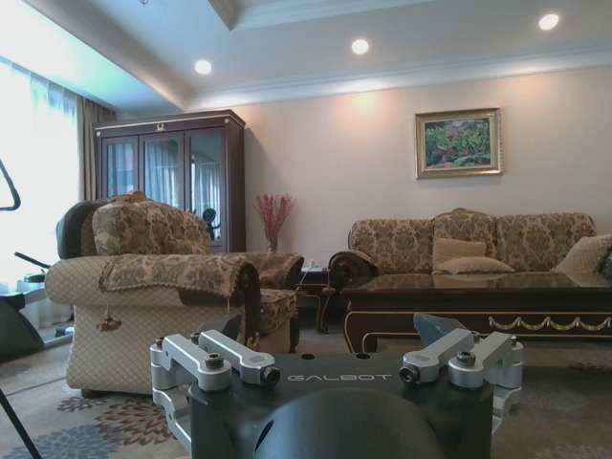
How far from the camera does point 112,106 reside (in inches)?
166.66

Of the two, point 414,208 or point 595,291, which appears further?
point 414,208

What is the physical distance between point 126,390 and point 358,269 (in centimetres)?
176.7

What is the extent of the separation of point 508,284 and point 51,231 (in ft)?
12.495

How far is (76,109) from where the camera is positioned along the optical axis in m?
3.966

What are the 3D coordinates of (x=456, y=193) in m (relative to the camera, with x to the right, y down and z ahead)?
(1.458, -0.402, 3.662)

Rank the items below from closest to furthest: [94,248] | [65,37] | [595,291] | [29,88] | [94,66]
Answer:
[595,291], [94,248], [65,37], [94,66], [29,88]

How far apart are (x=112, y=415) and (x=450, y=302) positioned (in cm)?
152.2

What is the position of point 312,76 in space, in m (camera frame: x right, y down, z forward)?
(0.054, -1.670, 3.970)

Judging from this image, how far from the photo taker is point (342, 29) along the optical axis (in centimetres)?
314.4

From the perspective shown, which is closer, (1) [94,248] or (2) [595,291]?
(2) [595,291]

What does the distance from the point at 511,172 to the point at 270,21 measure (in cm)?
256.8

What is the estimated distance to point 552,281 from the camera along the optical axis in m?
1.740

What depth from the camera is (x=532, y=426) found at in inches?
55.48

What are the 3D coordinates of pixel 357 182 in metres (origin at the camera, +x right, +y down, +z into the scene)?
(0.512, -0.539, 3.860)

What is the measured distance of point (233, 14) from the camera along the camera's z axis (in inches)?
121.24

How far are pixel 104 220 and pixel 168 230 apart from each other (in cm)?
40.5

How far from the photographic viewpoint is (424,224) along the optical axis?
3.468 m

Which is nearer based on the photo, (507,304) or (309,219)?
(507,304)

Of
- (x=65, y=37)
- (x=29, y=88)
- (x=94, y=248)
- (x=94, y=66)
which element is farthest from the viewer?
(x=29, y=88)

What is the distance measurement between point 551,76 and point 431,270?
2194mm

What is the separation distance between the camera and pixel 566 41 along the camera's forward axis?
341.9 cm

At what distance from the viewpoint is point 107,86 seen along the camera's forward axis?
367.6 cm
